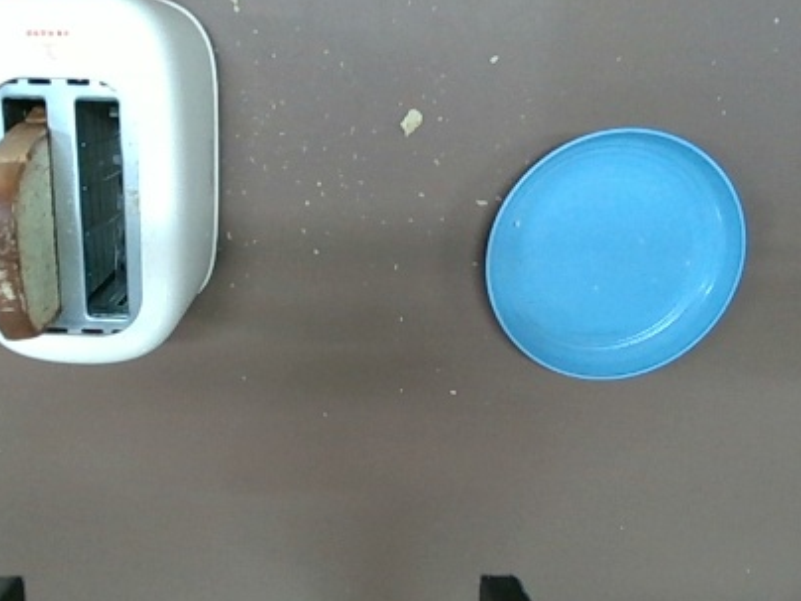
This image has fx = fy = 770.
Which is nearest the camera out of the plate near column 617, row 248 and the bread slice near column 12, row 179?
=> The bread slice.
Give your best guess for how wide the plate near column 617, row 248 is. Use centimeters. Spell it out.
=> Twenty centimetres.
